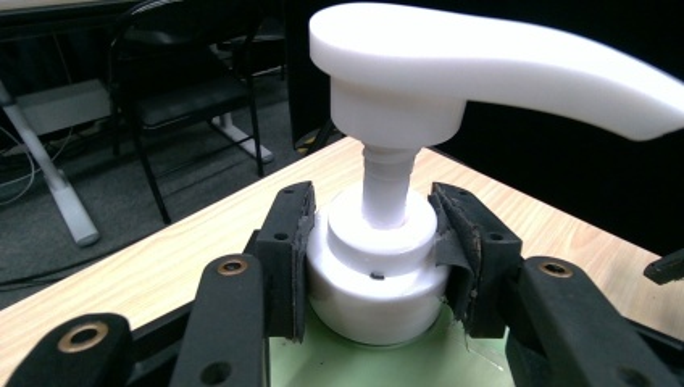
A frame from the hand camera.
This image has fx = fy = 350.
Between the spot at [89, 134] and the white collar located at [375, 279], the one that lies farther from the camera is the spot at [89, 134].
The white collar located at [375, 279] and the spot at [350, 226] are 1.4 centimetres apart.
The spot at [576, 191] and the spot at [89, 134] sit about 210.2 centimetres from each other.
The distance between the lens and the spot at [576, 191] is 86.3 centimetres.
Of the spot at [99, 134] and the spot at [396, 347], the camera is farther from the spot at [99, 134].
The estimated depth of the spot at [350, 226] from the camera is 8.4 centimetres.
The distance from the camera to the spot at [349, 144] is 56.3 centimetres.
